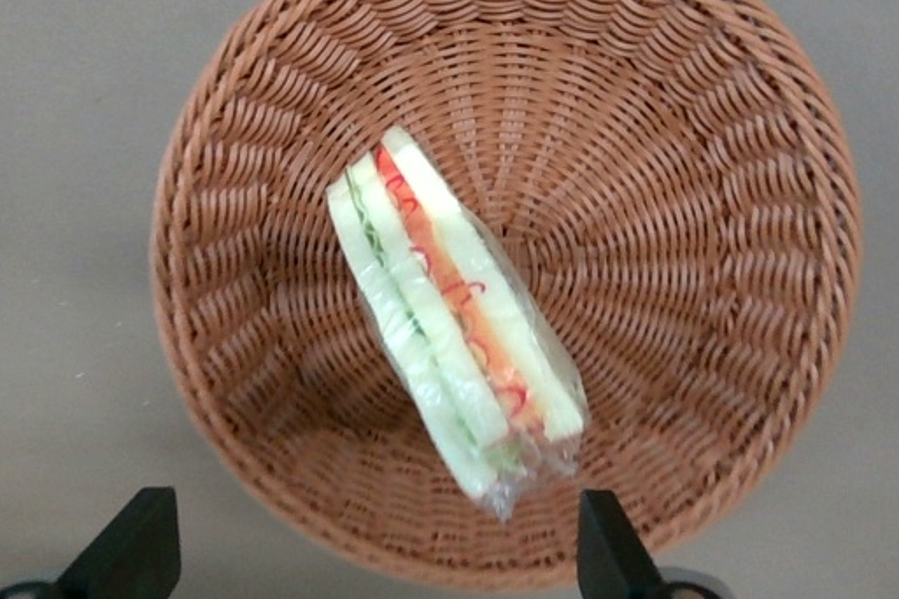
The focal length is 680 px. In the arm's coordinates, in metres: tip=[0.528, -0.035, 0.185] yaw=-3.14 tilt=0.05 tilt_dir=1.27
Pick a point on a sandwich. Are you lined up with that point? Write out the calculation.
Sandwich: at (451, 319)
Going straight down, the gripper lands at: (400, 389)
Offset right in the image ≈ 0.018 m
Offset up in the image ≈ 0.024 m
Image right, in the arm's axes = (cos(yaw), sin(yaw)) = (cos(-3.14), sin(-3.14)) = (-1.000, -0.002)
Image up, in the arm's axes = (-sin(yaw), cos(yaw)) = (0.002, -1.000)
Move = offset right * image right + offset up * image up = 0.018 * (-1.000, -0.002) + 0.024 * (0.002, -1.000) = (-0.018, -0.024) m
Goal = tip + move = (0.528, -0.035) + (-0.018, -0.024) = (0.510, -0.059) m
Distance to move = sqrt((-0.018)^2 + (-0.024)^2) = 0.030 m
Lined up (within 0.02 m)? 0.030 >= 0.02, so no
